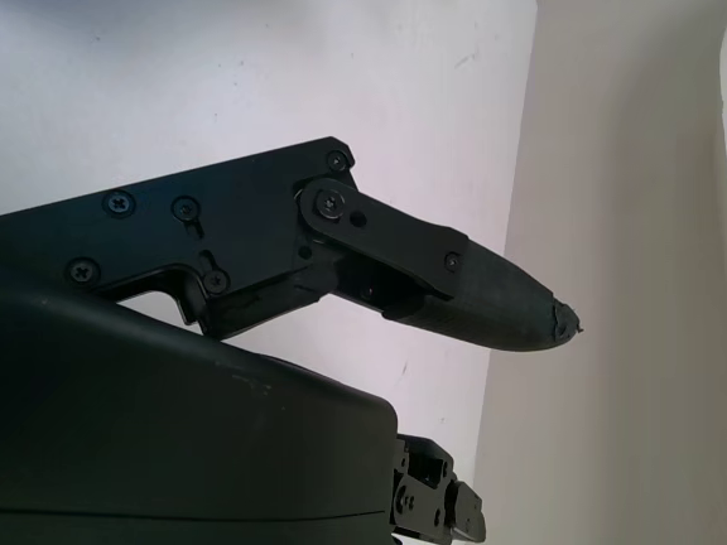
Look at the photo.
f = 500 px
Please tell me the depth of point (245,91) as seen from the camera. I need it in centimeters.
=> 25.9 centimeters.
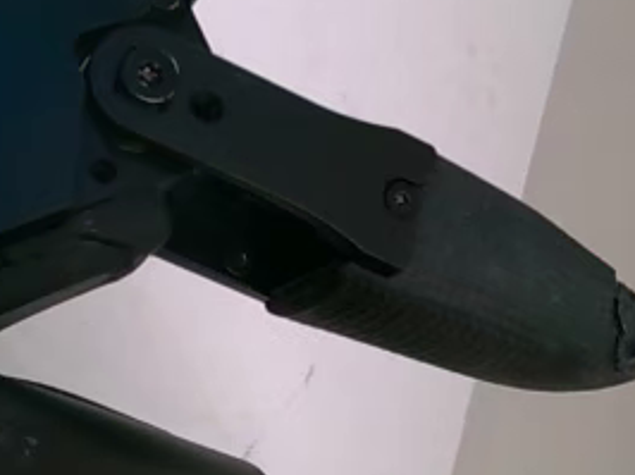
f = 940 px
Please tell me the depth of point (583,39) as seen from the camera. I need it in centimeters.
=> 64.4 centimeters.
